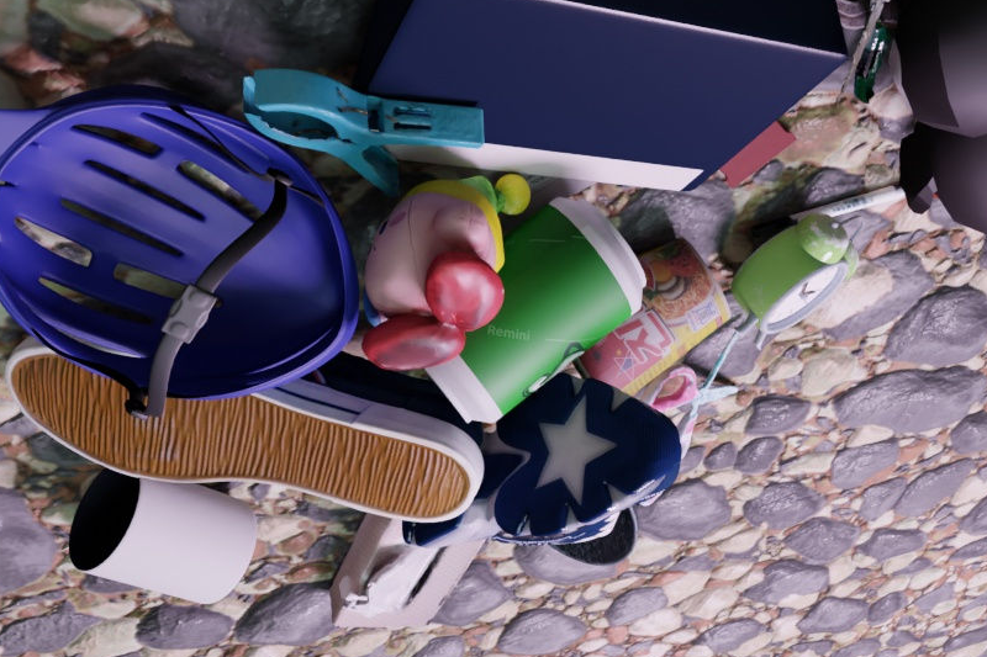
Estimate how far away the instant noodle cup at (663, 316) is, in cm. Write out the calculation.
Opposite edges: (584, 373), (707, 266)
Physical size across the view: about 11.4 cm
Size in the image = sqrt((707 - 584)^2 + (373 - 266)^2) = 163 px
Focal length: about 1130 px
Depth = focal length * physical size / size in the image = 1130 * 11.4 / 163 = 79.0 cm
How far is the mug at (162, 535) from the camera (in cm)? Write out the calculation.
Opposite edges: (75, 512), (252, 557)
Physical size across the view: about 13.1 cm
Size in the image = sqrt((252 - 75)^2 + (557 - 512)^2) = 183 px
Depth = focal length * physical size / size in the image = 1130 * 13.1 / 183 = 80.9 cm
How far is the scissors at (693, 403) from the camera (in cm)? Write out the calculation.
Opposite edges: (746, 318), (634, 505)
Physical size across the view: about 17.1 cm
Size in the image = sqrt((746 - 634)^2 + (505 - 318)^2) = 218 px
Depth = focal length * physical size / size in the image = 1130 * 17.1 / 218 = 88.6 cm
